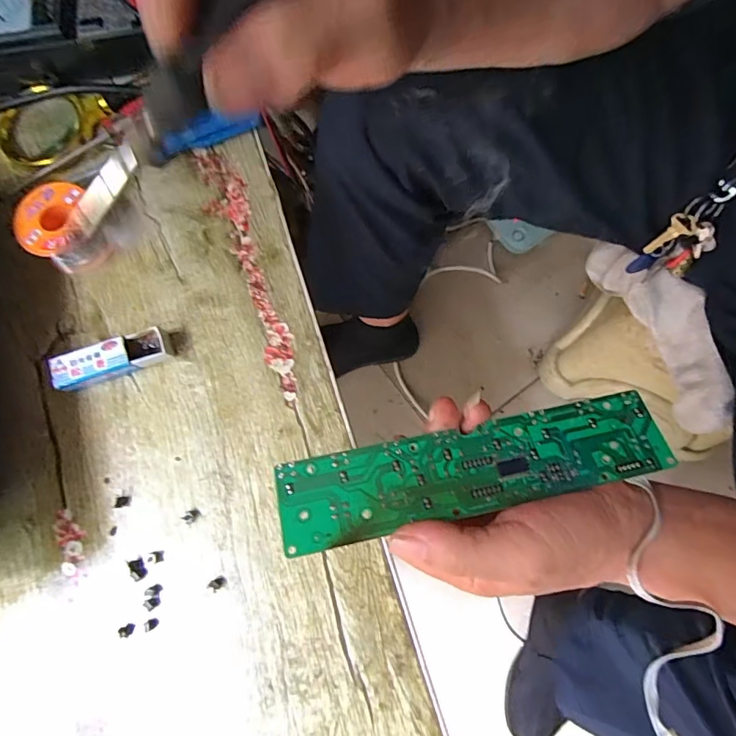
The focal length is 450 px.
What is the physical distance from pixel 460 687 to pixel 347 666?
24.93 inches

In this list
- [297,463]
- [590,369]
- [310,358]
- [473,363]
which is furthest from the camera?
[473,363]

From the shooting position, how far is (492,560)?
0.200m

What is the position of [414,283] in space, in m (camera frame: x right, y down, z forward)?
(0.057, -0.103, 0.551)

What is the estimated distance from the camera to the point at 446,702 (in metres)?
0.745

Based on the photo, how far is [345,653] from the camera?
268mm

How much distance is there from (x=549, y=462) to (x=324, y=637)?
0.555 feet

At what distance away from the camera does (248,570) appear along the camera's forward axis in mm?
280

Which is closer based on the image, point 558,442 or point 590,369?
point 558,442

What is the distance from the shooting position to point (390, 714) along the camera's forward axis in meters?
0.258

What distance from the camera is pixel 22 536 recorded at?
0.289m

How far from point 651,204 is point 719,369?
0.615 feet

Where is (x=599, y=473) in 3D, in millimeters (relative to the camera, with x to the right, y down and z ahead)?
(122, 56, 234)

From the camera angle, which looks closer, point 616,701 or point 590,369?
point 616,701

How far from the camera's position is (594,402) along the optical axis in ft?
0.831

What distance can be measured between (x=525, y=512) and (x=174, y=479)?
0.709ft

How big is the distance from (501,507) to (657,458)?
0.091 meters

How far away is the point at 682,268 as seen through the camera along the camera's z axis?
0.441m

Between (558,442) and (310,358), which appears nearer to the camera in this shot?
(558,442)

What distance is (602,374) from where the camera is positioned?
676mm

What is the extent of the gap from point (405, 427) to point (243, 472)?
0.497 m

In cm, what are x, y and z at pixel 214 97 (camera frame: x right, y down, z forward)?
(-5.1, -9.1, 15.3)

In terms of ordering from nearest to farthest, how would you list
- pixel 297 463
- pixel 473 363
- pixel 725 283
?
pixel 297 463
pixel 725 283
pixel 473 363
